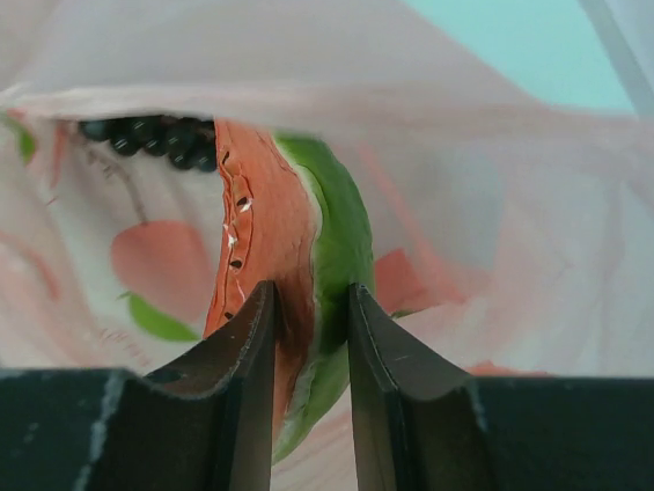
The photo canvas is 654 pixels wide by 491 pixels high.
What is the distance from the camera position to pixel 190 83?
29.2 cm

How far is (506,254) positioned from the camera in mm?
330

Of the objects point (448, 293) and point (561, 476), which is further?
point (448, 293)

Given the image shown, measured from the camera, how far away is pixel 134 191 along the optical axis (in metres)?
0.29

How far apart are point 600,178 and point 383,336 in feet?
1.05

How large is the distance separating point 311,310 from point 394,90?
0.23m

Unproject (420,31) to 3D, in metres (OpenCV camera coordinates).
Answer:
(0.066, -0.153, 0.325)

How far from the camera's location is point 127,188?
286 millimetres

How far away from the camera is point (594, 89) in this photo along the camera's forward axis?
0.35 meters

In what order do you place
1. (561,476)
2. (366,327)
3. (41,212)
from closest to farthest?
(561,476) → (366,327) → (41,212)

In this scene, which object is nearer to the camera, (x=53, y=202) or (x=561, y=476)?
(x=561, y=476)

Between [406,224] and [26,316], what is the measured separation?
0.25 metres

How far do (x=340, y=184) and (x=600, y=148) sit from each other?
0.29m

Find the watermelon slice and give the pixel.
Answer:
(289, 226)

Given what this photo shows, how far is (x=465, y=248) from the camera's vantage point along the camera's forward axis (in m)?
0.32

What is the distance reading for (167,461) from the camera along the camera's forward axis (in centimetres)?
4.8

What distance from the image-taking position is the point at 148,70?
0.947 feet

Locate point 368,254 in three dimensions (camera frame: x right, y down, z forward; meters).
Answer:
(0.014, 0.003, 0.156)
